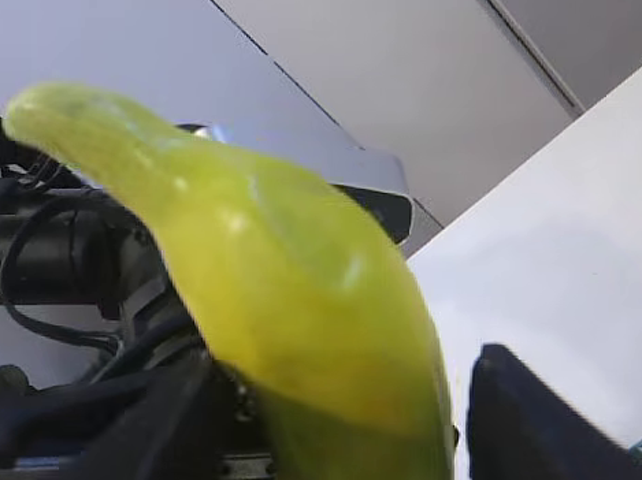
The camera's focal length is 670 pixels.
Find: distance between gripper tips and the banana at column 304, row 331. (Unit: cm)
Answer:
2.0 cm
